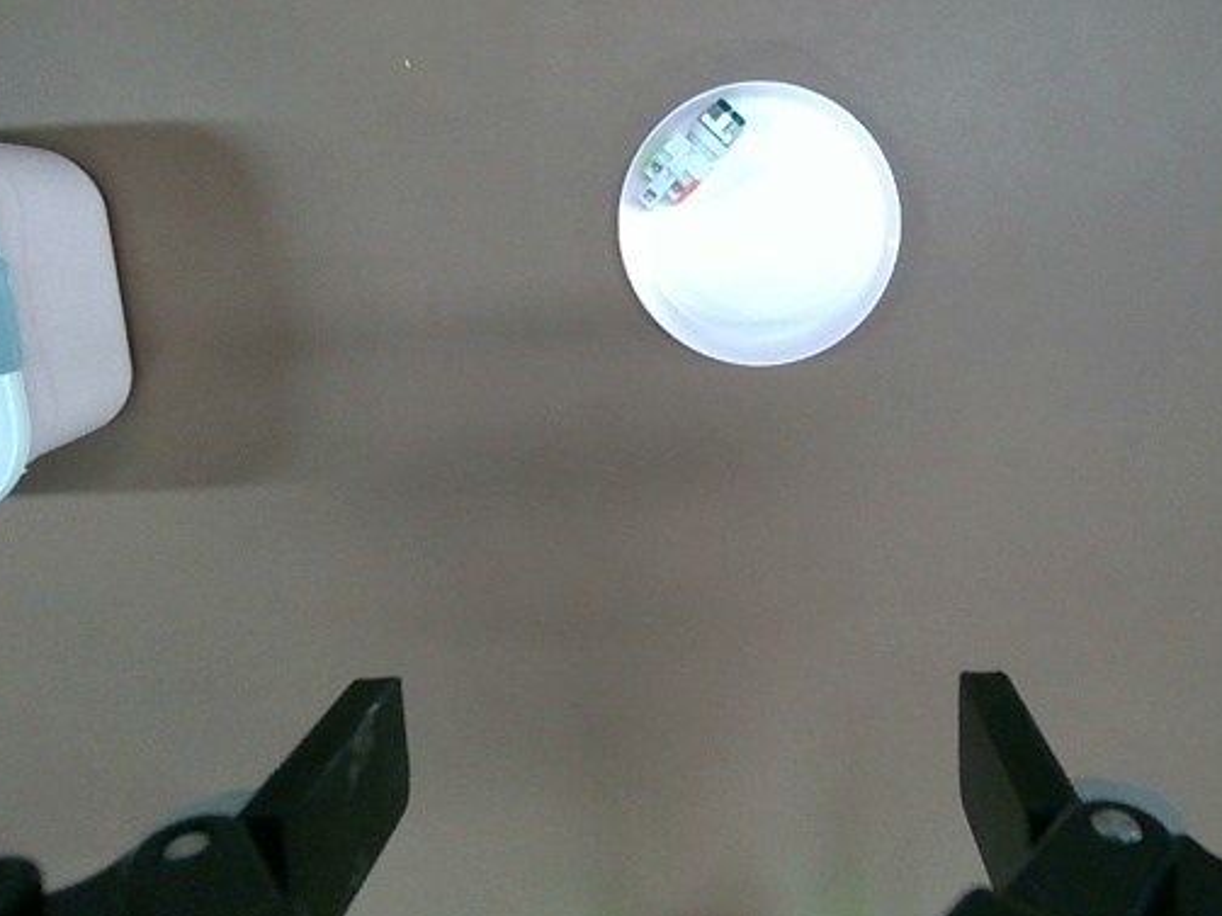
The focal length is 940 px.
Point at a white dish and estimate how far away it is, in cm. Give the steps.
Location: (788, 261)
Endpoints: (618, 223), (902, 223)
Apparent size = 902 - 618 = 284 px
True size ≈ 18.6 cm
Distance from the camera = focal length × true size / apparent size = 940 × 18.6 / 284 = 61.6 cm
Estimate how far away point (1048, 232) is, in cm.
62.3
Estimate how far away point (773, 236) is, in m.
0.63
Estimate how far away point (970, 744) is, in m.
0.14
